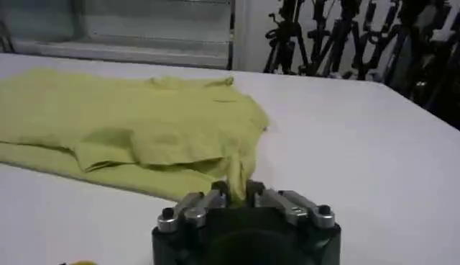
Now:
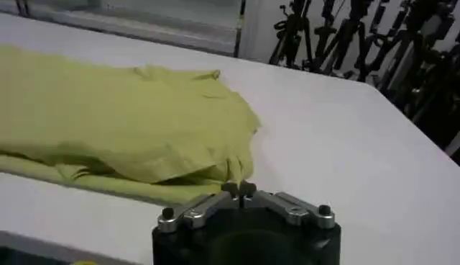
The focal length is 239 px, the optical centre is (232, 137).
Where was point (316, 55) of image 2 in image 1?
[312, 60]
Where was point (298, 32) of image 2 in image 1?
[291, 38]
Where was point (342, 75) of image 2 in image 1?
[341, 77]
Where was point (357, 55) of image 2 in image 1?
[353, 54]
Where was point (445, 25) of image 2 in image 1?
[441, 14]
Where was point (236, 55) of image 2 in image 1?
[230, 68]
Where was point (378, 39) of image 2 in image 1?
[372, 37]
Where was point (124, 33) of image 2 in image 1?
[114, 59]
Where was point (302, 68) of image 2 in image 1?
[299, 73]
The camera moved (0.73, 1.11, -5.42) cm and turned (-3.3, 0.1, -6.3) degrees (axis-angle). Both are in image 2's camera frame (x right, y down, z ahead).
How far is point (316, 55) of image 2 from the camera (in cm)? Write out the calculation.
In image 1: (312, 60)
Lens distortion: small
Without the rotation = (312, 60) rotated by (3.3, -0.1, 6.3) degrees = (322, 54)
Shift in x = 322 − 316 = 6 px, too small to triangulate
Depth by eye ≈ 117.3 cm
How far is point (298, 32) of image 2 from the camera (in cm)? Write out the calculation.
In image 1: (291, 38)
Lens distortion: small
Without the rotation = (291, 38) rotated by (3.3, -0.1, 6.3) degrees = (304, 29)
Shift in x = 304 − 298 = 6 px, too small to triangulate
Depth by eye ≈ 109.7 cm
